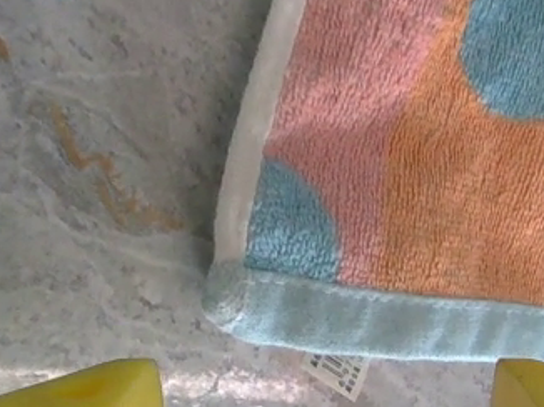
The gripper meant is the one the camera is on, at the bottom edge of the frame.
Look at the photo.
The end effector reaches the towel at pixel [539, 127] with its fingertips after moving 5.4 centimeters to the right, 0.5 centimeters up and 8.4 centimeters forward.
